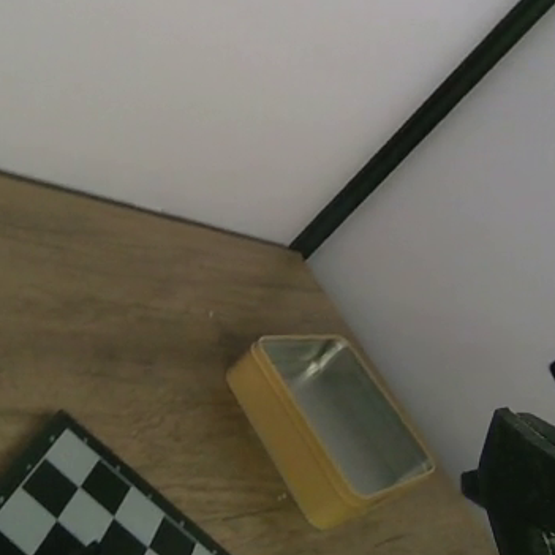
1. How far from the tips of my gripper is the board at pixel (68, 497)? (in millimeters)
approx. 367 mm
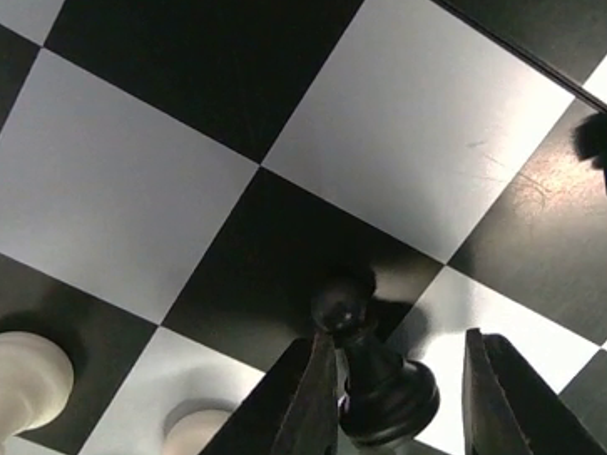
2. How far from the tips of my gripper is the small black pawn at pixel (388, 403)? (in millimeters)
approx. 5 mm
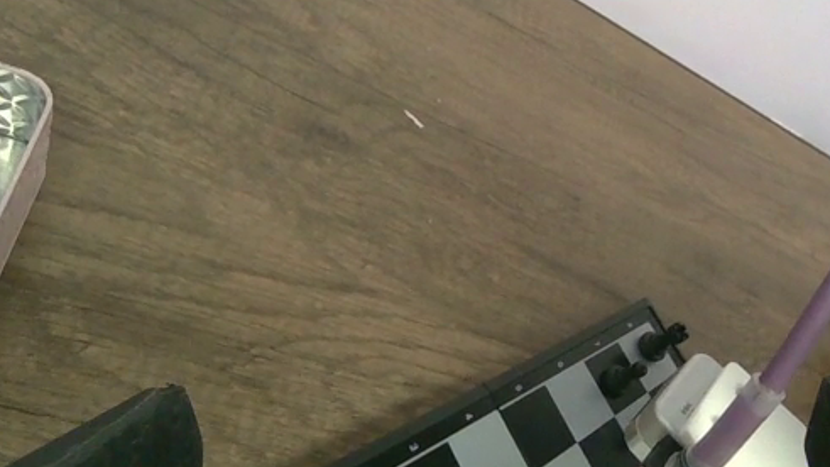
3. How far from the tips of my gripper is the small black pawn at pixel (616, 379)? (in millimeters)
approx. 272 mm
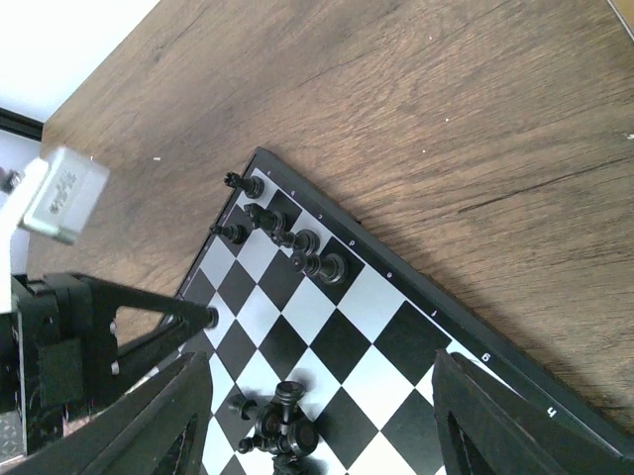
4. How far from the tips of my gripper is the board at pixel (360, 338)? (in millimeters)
approx. 128 mm
